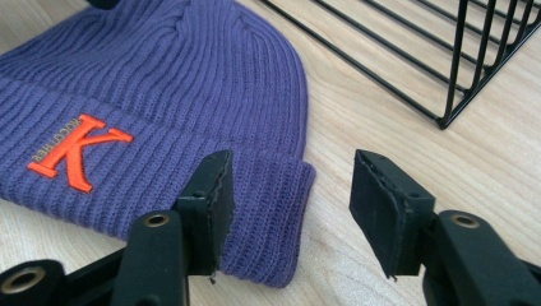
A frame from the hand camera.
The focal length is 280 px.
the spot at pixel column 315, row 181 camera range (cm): 16
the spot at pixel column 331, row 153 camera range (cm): 17
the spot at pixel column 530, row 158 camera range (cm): 16
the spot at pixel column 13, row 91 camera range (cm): 15
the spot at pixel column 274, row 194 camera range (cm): 14
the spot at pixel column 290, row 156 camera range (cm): 15
